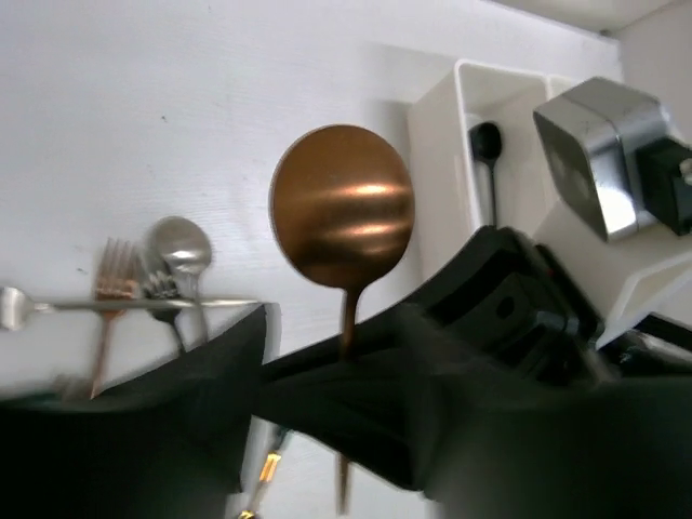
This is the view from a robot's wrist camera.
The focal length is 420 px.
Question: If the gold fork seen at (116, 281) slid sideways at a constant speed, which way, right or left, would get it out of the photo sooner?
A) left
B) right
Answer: A

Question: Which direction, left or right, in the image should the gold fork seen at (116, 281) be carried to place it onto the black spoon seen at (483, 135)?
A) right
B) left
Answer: A

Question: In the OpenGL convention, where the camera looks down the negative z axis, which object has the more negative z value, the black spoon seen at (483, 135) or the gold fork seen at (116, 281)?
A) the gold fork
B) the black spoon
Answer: B

